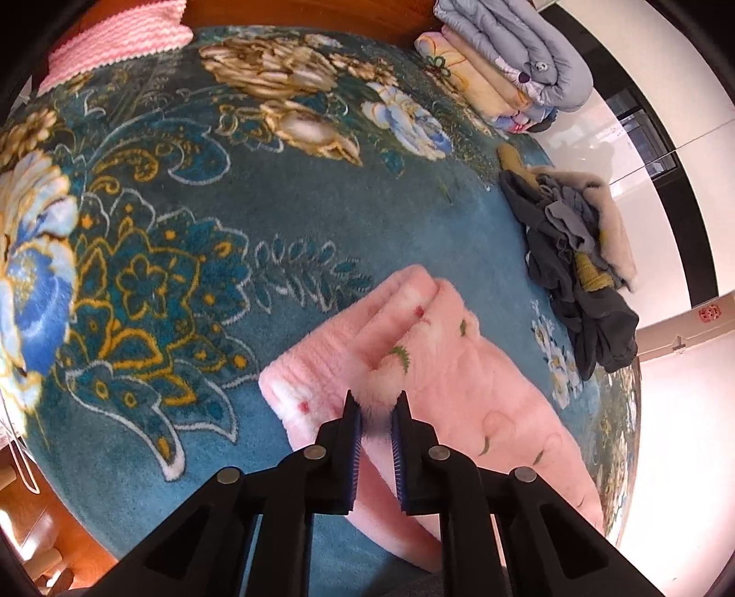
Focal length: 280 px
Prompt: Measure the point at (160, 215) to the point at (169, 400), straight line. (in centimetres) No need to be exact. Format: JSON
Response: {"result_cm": 12}

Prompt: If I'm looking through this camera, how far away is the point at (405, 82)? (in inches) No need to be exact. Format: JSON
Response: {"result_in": 17}

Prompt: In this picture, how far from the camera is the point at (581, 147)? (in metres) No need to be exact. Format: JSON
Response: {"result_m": 1.04}

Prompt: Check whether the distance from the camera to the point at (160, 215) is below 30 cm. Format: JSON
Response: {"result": true}

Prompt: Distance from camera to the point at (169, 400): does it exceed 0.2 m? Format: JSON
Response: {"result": false}

